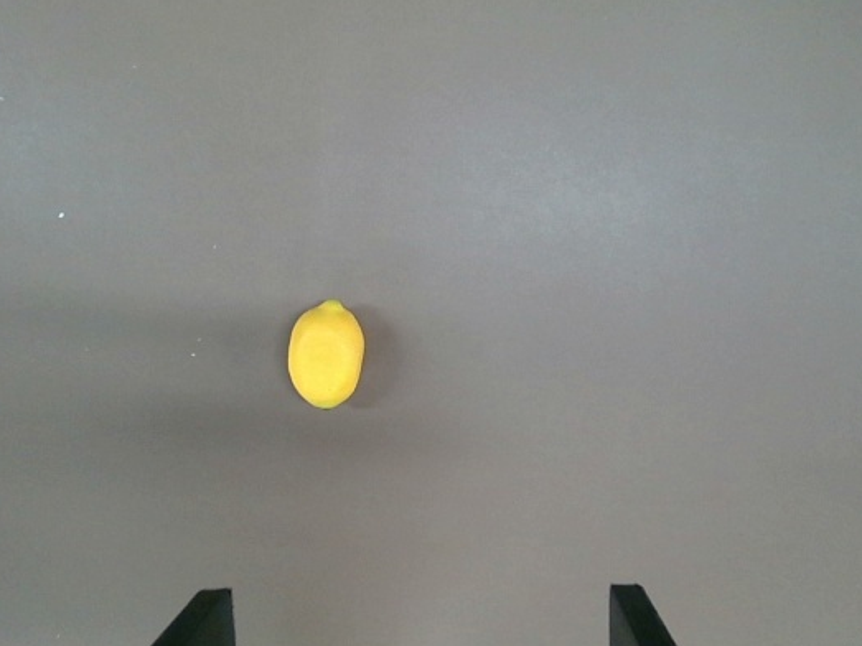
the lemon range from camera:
51.7cm
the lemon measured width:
6.0cm
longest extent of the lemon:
8.8cm
